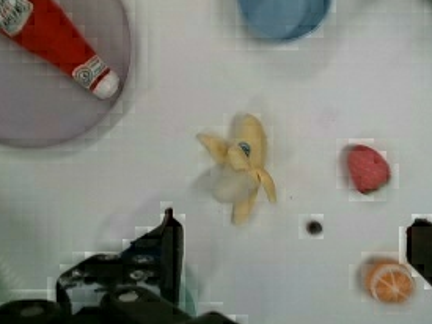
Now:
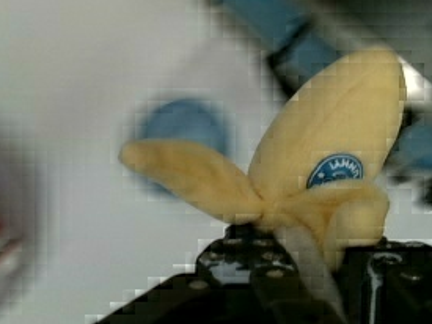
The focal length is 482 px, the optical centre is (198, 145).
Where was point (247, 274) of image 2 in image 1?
on the gripper
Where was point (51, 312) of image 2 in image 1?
out of view
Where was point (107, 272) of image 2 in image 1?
out of view
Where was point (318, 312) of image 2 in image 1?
on the gripper
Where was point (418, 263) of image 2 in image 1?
on the gripper
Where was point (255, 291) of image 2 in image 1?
on the gripper
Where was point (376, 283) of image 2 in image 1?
on the gripper
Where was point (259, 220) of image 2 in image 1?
moved
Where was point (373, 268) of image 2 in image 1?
on the gripper
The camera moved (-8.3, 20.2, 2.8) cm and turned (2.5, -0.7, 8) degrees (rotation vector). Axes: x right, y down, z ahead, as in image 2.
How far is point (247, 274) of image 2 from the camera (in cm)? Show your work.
Same point in image 1: it moves with the camera, so can't triangulate
Estimated depth ≈ 11.4 cm
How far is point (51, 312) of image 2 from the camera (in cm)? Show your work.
Same point in image 1: out of view, so can't triangulate
Estimated depth ≈ 53.3 cm
